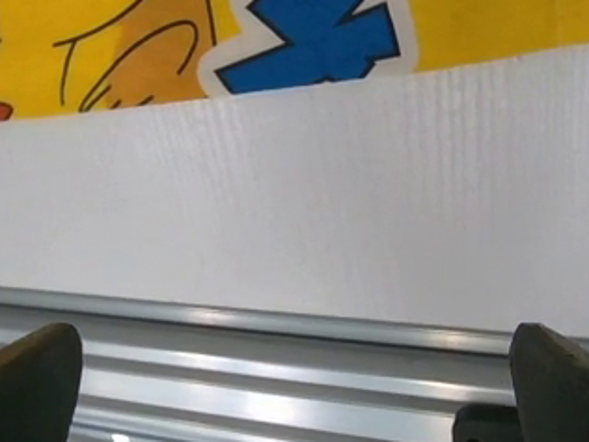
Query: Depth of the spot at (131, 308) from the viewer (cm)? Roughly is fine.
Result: 37 centimetres
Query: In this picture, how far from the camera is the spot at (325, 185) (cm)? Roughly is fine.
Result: 29 centimetres
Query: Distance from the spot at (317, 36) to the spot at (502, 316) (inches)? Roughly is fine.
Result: 5 inches
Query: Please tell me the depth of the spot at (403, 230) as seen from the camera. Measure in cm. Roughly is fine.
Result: 29 centimetres
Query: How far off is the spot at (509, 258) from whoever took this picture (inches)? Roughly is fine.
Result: 11 inches
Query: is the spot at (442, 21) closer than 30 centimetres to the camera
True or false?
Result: true
